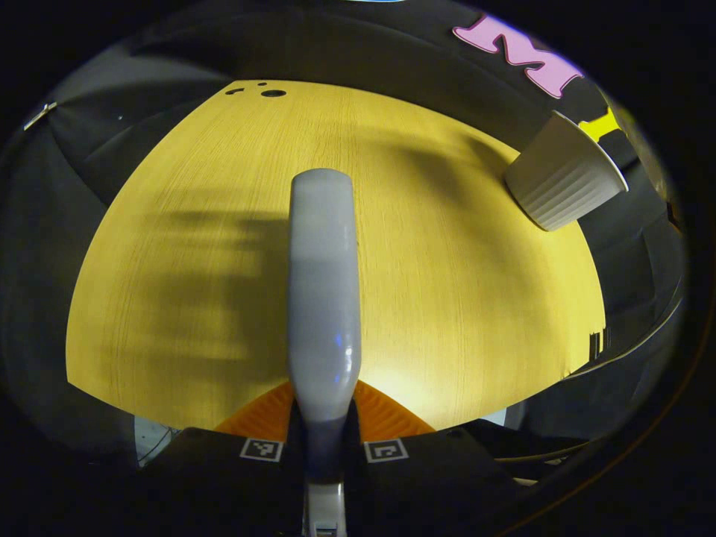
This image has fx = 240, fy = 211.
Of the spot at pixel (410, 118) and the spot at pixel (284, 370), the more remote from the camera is the spot at pixel (410, 118).
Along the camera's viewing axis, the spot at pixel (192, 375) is 13.9cm out.
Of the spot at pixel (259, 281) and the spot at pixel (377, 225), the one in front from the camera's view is the spot at pixel (259, 281).
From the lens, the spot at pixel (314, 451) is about 8.2cm away.
